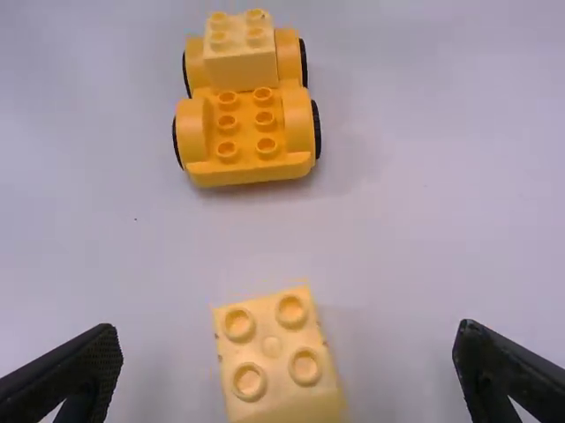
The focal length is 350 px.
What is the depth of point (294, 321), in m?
0.102
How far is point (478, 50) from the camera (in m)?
0.205
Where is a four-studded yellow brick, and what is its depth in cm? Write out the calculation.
Pixel: (282, 401)
Edges: (220, 375), (329, 352)
Span in the image = √((329 - 220)² + (375 - 352)²) = 111 px
Physical span ≈ 3.1 cm
Depth = focal length · physical span / span in the image = 350 · 3.1 / 111 = 9.8 cm
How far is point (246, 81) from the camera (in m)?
0.158
